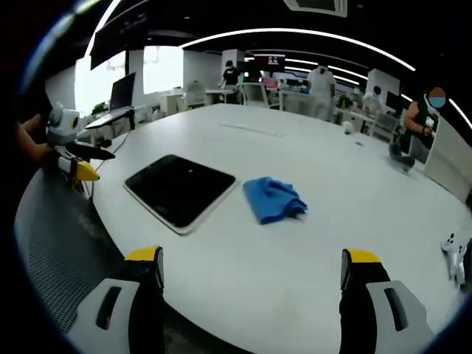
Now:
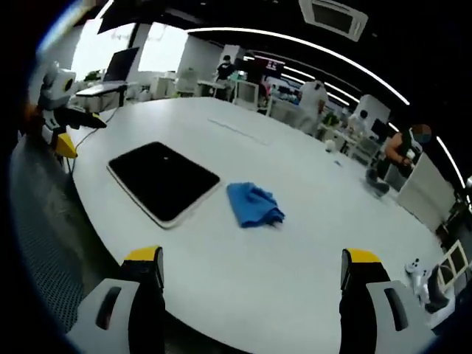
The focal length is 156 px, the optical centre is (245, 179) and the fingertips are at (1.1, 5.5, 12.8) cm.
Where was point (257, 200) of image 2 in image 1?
[276, 193]
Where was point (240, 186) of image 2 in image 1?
[257, 181]
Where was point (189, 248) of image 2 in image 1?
[209, 251]
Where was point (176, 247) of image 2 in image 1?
[193, 251]
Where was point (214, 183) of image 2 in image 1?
[230, 183]
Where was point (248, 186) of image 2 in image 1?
[265, 180]
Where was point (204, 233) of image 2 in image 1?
[223, 234]
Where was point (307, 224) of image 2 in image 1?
[332, 211]
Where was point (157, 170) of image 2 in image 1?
[172, 181]
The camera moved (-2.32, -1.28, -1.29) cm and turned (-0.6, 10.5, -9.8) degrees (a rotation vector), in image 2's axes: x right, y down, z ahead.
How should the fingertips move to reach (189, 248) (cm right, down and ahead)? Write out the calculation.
Same point in image 1: (209, 251)
Lens distortion: large, but it mostly cancels out here
Without the rotation = (209, 251) rotated by (0.6, -10.5, 9.8) degrees = (165, 244)
Disparity in x = 165 - 189 = -24 px
Pixels from centre = 165 - 245 = -80 px
Depth = (focal length * move right - pixels from centre * move ahead) / disparity = (156 * (-2.32) - (-80) * (-1.29)) / (-24) = (-361.92 - 103.2) / (-24) = -465.12 / (-24) = 19.4 cm
Right of the camera ≈ -7.9 cm
Down from the camera ≈ 9.7 cm
Offset = (right, down, depth) - fingertips = (-7.9, 9.7, 19.4) - (1.1, 5.5, 12.8) = (-9.0, 4.2, 6.6) cm
If I closed now, would that point be between the fingertips? no
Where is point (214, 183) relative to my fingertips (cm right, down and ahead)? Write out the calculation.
Same point in image 1: (230, 183)
Lens distortion: small
Without the rotation = (230, 183) rotated by (0.6, -10.5, 9.8) degrees = (200, 176)
Disparity in x = 200 - 214 = -14 px
Pixels from centre = 200 - 245 = -45 px
Depth = (focal length * move right - pixels from centre * move ahead) / disparity = (156 * (-2.32) - (-45) * (-1.29)) / (-14) = (-361.92 - 58.05) / (-14) = -419.97 / (-14) = 30.0 cm
Right of the camera = (x - centre x) * depth / focal length = (214 - 245) * 30.0 / 156 = -6.0 cm
Down from the camera = (y - centre y) * depth / focal length = (183 - 179) * 30.0 / 156 = 0.8 cm
Offset = (right, down, depth) - fingertips = (-6.0, 0.8, 30.0) - (1.1, 5.5, 12.8) = (-7.1, -4.7, 17.2) cm
If I closed now, would that point be between the fingertips? no
